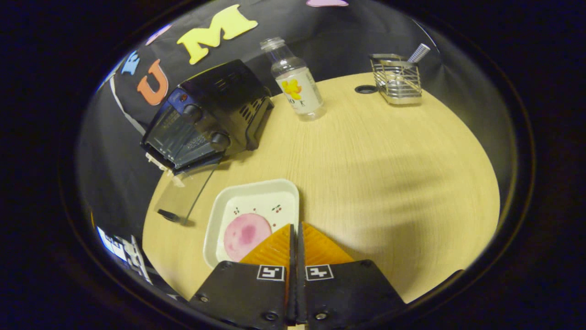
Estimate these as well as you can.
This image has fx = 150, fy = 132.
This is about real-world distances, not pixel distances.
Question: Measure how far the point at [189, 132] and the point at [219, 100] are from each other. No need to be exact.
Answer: 35 cm

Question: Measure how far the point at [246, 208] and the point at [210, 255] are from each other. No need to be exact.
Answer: 10 cm

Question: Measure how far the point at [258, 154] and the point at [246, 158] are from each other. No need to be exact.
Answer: 3 cm

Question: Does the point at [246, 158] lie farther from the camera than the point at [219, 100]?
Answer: Yes

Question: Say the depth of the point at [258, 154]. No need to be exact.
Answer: 26 cm

